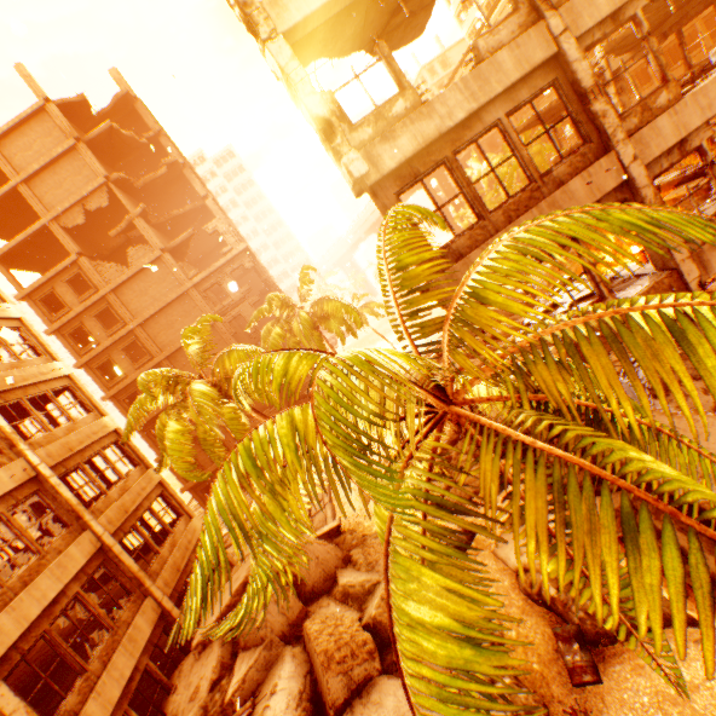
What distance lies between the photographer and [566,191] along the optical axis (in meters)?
8.44

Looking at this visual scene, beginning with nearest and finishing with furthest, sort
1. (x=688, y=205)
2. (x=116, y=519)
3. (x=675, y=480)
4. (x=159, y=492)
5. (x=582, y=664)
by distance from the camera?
(x=675, y=480) → (x=582, y=664) → (x=116, y=519) → (x=159, y=492) → (x=688, y=205)

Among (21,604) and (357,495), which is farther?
(357,495)

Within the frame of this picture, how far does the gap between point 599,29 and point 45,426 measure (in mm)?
19443

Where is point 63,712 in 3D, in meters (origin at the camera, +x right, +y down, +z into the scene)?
(-6.75, 8.12, 8.62)

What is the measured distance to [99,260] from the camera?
28.3 metres

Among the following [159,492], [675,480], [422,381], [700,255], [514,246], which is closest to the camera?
[675,480]

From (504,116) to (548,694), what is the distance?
38.0ft

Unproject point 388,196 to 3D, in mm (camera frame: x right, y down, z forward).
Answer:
(629, -3351, 8090)

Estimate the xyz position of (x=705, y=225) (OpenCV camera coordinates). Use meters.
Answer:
(2.22, -0.85, 2.54)

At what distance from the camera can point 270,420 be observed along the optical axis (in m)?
3.41

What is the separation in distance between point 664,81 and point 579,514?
35.2 feet

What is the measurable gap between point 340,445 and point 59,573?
42.8ft

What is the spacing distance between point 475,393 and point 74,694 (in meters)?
11.9

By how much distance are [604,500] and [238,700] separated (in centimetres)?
1005

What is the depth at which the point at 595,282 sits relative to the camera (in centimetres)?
888

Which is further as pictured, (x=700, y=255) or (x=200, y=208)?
(x=200, y=208)

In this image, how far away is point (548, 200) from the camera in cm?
841

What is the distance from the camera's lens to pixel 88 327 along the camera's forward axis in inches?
1128

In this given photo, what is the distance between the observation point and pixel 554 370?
3342mm

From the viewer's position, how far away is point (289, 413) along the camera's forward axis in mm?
3477

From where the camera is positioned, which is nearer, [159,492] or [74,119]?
[159,492]

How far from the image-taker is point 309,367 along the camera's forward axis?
13.9 feet
